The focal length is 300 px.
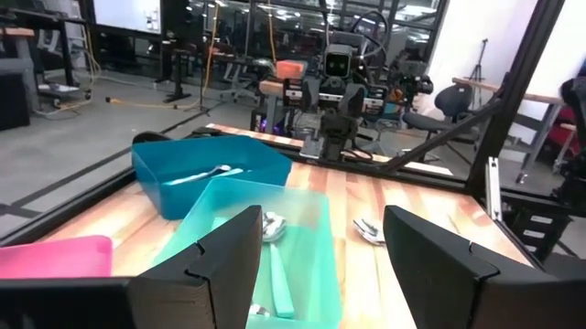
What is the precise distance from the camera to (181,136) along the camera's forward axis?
306.0 cm

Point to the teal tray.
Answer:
[265,247]

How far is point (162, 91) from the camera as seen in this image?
15.114 feet

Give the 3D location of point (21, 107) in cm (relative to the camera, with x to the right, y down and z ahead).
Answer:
(-251.8, -55.2, 269.4)

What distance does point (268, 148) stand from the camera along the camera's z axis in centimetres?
62.7

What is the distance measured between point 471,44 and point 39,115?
17.563 ft

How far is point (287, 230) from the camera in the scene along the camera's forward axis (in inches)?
18.73

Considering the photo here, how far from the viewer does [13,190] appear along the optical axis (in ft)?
5.97

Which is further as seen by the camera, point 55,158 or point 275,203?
point 55,158

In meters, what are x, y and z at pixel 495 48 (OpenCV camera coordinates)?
(2.742, -1.632, 4.033)

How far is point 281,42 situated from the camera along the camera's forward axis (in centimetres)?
429.9

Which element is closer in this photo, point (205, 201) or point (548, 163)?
point (205, 201)

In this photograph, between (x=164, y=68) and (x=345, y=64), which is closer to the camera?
(x=345, y=64)

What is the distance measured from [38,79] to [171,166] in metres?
4.15

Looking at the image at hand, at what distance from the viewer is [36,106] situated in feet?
9.87

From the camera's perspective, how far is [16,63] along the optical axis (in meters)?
2.78

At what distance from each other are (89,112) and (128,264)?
145.52 inches

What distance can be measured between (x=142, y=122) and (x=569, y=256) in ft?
13.18
